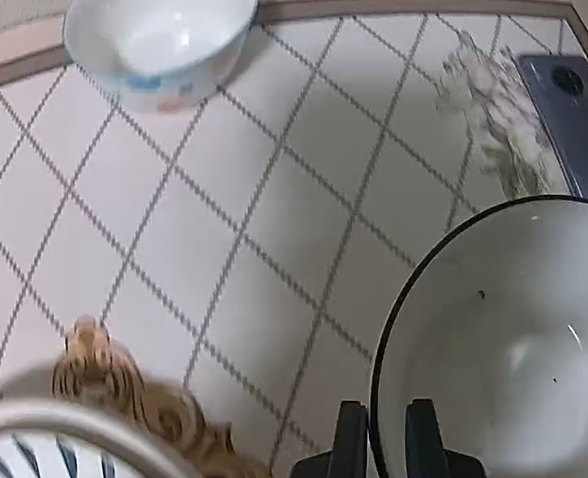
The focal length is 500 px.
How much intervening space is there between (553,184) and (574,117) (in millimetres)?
64

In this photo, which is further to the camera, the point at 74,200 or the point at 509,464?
the point at 74,200

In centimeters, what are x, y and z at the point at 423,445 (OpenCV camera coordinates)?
(2.4, 4.0, 8.8)

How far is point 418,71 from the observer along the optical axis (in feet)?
1.063

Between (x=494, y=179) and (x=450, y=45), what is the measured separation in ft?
0.369

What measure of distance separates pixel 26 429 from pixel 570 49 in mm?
458

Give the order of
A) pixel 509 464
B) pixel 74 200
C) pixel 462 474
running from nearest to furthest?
pixel 462 474, pixel 509 464, pixel 74 200

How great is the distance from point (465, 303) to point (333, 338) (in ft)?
0.411

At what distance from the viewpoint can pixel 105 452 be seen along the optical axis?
0.200 meters

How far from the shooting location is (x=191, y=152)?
0.963 feet

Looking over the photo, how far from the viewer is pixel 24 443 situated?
0.200 metres

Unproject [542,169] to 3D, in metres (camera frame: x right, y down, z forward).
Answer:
(0.166, -0.051, 0.306)

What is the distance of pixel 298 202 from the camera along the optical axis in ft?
0.939

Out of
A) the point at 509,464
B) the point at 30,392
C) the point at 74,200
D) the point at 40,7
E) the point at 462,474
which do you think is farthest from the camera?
the point at 40,7

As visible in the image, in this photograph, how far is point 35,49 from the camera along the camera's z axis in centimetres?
31.4

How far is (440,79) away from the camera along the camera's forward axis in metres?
0.323

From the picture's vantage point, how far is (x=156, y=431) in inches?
9.48

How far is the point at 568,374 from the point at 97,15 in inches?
12.10

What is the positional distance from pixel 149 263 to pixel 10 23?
232 millimetres

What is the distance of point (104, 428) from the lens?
0.204 metres

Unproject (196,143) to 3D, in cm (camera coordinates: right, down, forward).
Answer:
(-6.0, -5.8, 29.5)

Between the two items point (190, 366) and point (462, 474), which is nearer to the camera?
point (462, 474)

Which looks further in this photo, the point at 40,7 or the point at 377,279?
the point at 40,7
